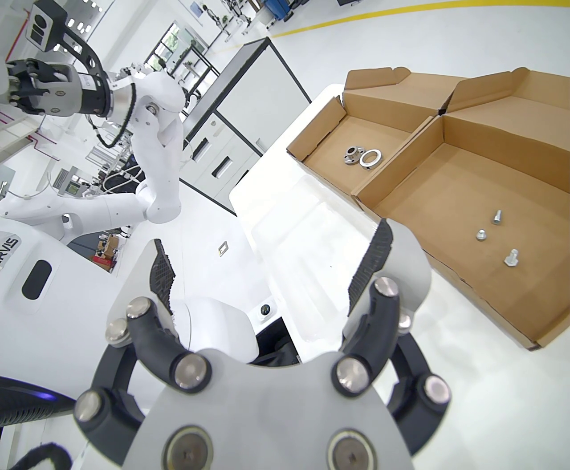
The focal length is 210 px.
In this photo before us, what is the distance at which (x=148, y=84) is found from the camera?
33.9 centimetres

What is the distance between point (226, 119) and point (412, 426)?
3.569 ft

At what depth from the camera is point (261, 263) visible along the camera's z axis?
0.608 m

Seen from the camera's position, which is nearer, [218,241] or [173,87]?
[173,87]

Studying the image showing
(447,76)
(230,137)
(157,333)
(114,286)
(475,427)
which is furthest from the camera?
(230,137)

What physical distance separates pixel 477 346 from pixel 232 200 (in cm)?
82.9

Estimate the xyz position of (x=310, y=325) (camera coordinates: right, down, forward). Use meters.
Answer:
(0.074, 0.195, 0.423)

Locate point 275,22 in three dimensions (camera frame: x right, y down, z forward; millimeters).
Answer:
(67, -4127, 4054)

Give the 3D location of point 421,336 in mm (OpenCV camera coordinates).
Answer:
(220, 161, 300)

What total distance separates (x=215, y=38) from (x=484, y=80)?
619.3cm

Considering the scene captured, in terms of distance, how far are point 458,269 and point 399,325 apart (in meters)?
0.334

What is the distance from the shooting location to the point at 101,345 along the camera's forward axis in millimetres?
327

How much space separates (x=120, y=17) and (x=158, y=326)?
6938 mm

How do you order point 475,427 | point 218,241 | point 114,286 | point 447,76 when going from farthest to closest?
point 218,241 → point 447,76 → point 114,286 → point 475,427

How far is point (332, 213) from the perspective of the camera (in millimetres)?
509

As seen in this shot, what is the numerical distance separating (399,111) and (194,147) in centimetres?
84.3

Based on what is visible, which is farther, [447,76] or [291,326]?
[447,76]

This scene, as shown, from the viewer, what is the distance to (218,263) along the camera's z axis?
6.873 ft

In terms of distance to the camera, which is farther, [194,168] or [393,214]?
[194,168]

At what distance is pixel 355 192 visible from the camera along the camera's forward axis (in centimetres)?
41.1

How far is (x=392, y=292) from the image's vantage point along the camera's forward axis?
0.071m

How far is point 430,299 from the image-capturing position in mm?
313

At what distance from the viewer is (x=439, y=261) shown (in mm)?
276
